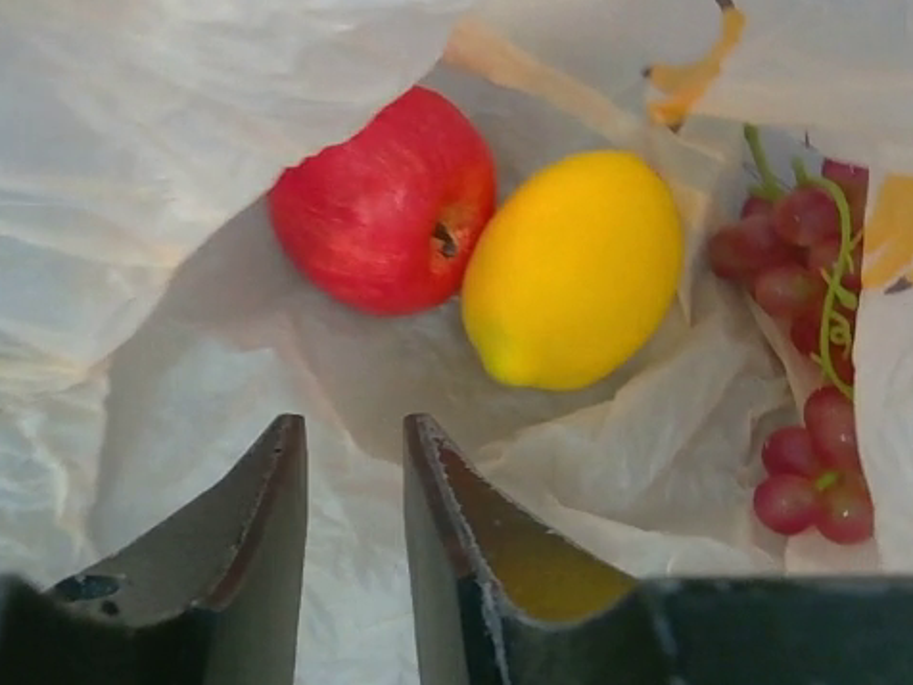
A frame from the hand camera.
> If the image were flipped only top to bottom, which side of the red apple would the lemon be on, left or right?
right
> If the lemon rolls and bumps the red apple, does the red apple get pushed left or right as the camera sees it?
left
